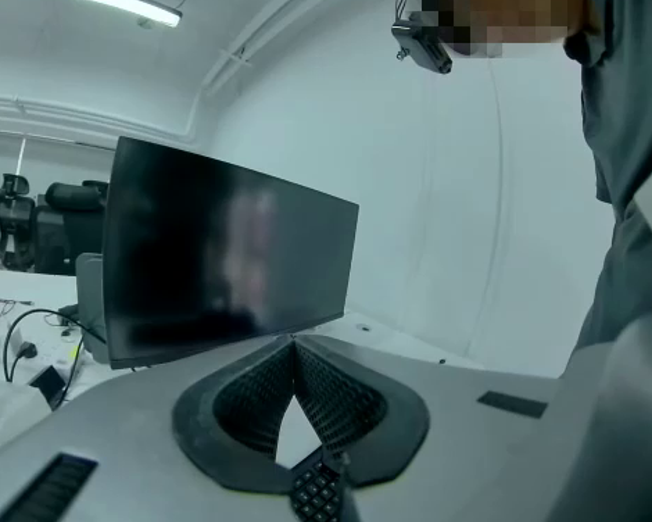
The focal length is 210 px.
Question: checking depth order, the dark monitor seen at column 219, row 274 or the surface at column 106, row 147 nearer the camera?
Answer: The dark monitor seen at column 219, row 274.

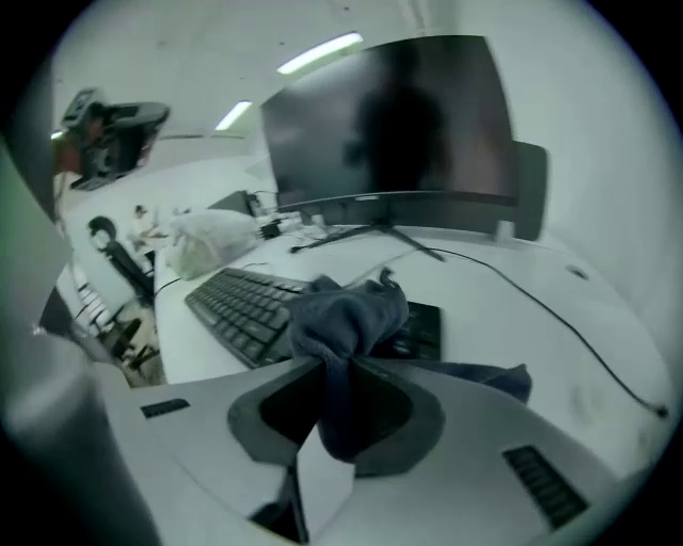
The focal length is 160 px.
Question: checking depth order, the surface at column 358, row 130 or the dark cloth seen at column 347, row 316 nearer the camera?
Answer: The dark cloth seen at column 347, row 316.

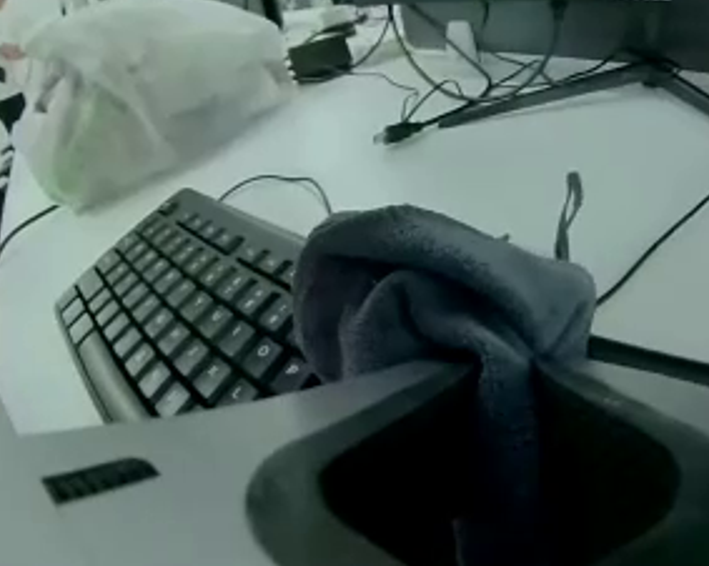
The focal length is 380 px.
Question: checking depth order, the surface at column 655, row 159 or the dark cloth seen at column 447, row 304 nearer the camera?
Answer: The dark cloth seen at column 447, row 304.

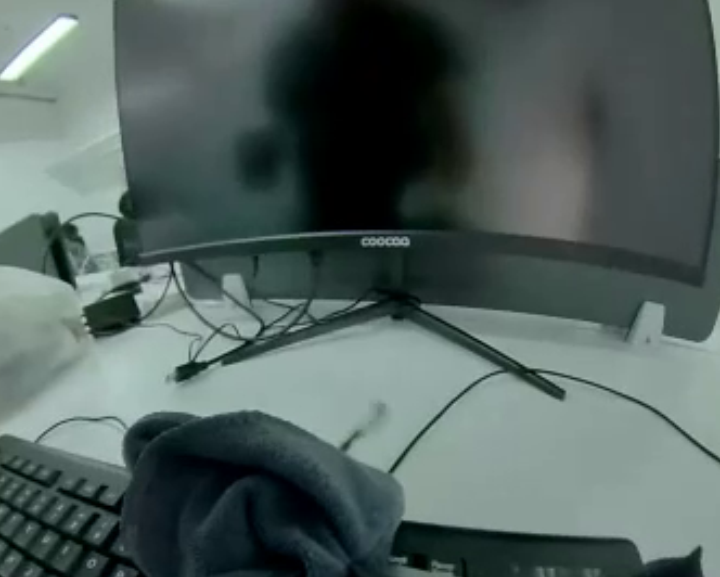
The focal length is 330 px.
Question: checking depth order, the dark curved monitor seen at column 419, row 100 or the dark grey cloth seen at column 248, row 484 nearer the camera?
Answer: The dark grey cloth.

